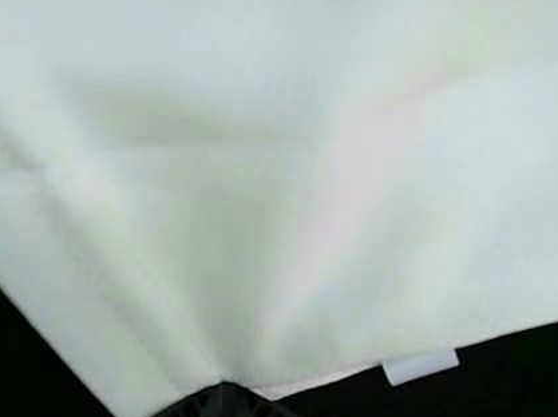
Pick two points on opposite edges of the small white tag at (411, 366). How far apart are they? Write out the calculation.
Real size ≈ 1.8 cm
Edge pixels: (386, 375), (455, 353)
Size in the image = √((455 − 386)² + (375 − 353)²) = 72 px
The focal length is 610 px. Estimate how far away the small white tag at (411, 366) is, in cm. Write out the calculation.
Depth = focal length × real size / size in the image = 610 × 1.8 / 72 = 15.2 cm
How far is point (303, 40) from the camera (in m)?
0.131
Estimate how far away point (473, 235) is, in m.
0.150
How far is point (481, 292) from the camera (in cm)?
15.3
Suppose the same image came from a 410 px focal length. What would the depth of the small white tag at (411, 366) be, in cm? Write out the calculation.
Depth = focal length × real size / size in the image = 410 × 1.8 / 72 = 10.2 cm
